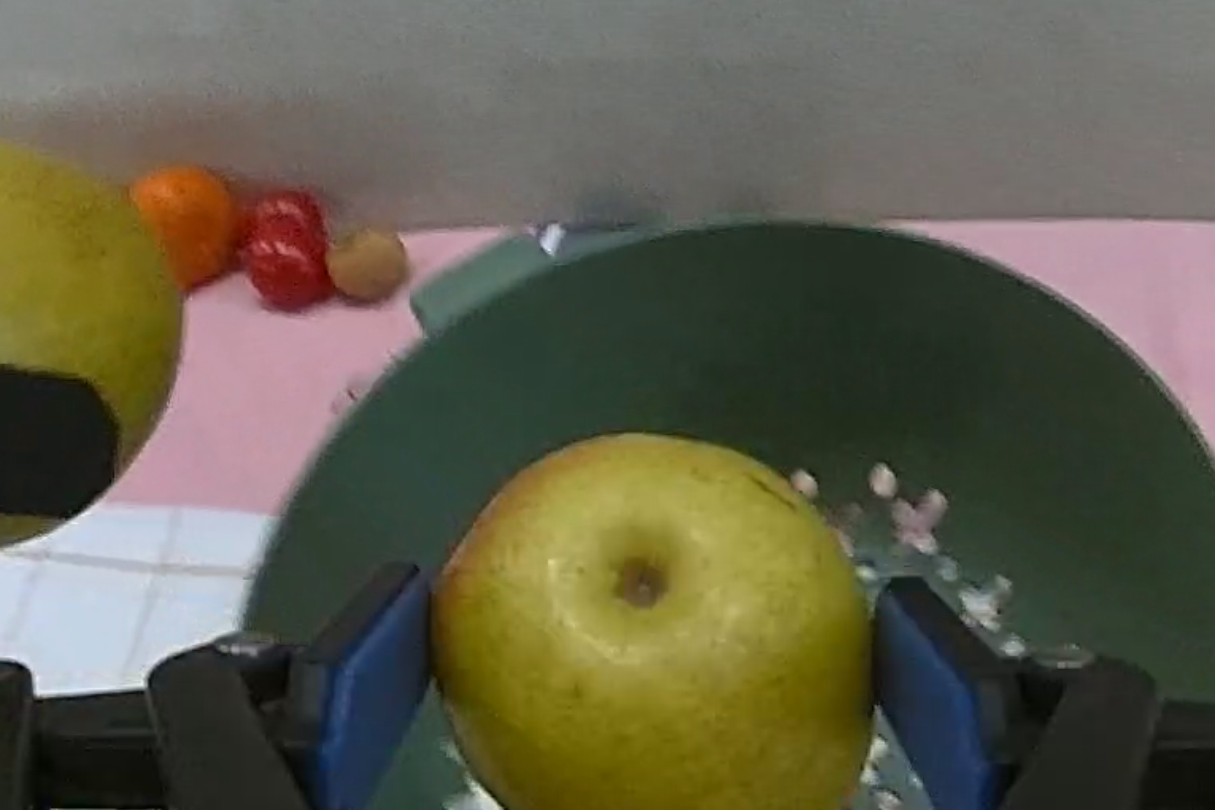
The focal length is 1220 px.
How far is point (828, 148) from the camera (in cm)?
38.6
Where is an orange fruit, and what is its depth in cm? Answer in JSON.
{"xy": [185, 202], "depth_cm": 42.3}
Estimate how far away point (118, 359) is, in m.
0.155
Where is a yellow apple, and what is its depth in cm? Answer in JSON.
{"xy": [644, 624], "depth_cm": 12.2}
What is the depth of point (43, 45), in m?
0.437
